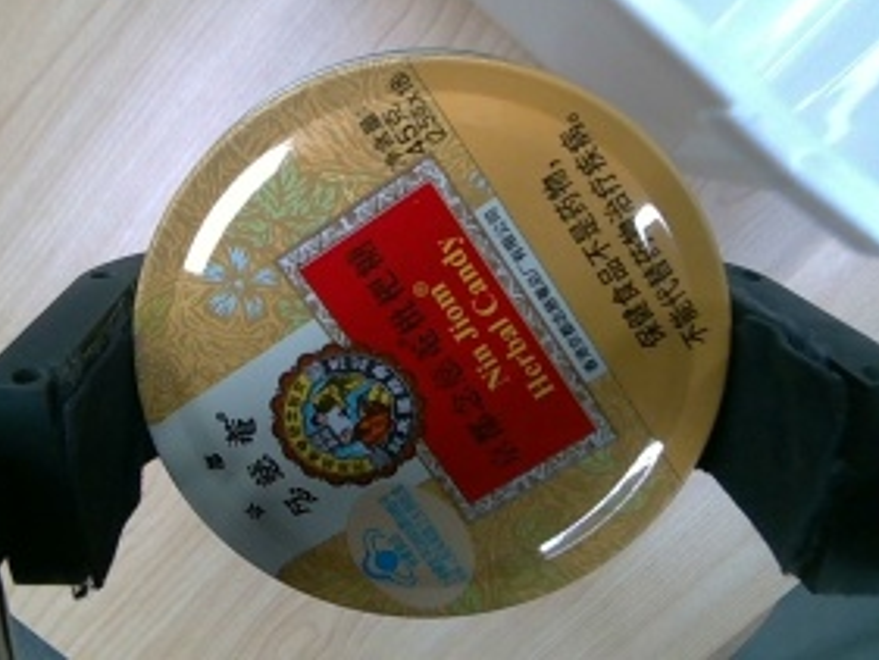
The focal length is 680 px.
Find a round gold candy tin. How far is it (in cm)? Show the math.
Pixel: (433, 311)
Edge pixels: (139, 334), (727, 334)
Span in the image = 727 - 139 = 588 px
Physical span ≈ 6.3 cm
Distance = focal length · physical span / span in the image = 680 · 6.3 / 588 = 7.3 cm
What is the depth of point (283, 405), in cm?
7.3
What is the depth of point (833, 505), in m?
0.07
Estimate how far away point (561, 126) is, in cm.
6.6
